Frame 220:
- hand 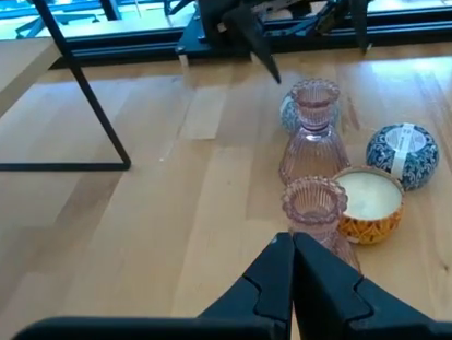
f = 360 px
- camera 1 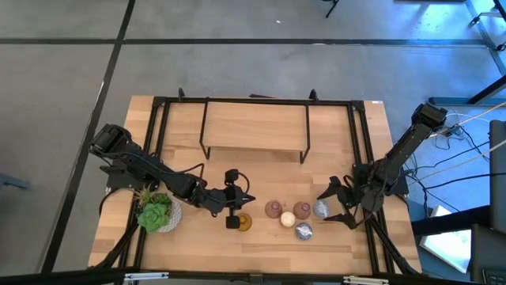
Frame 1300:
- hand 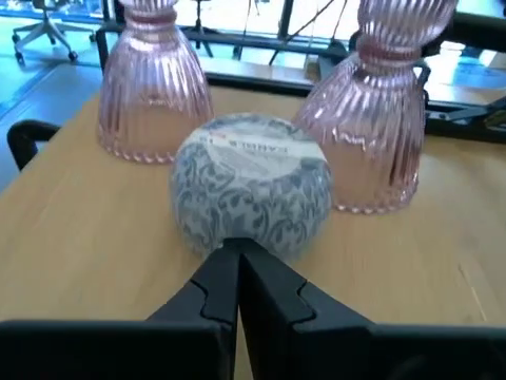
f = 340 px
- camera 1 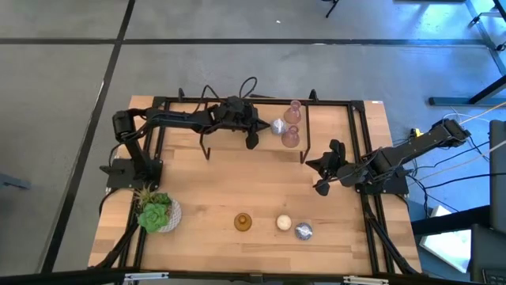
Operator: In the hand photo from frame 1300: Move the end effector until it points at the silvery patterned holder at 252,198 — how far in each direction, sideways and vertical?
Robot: Right by 0.6 cm, up by 1.6 cm.
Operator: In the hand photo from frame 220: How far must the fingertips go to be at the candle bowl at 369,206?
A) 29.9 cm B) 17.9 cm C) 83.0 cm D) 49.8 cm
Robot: B
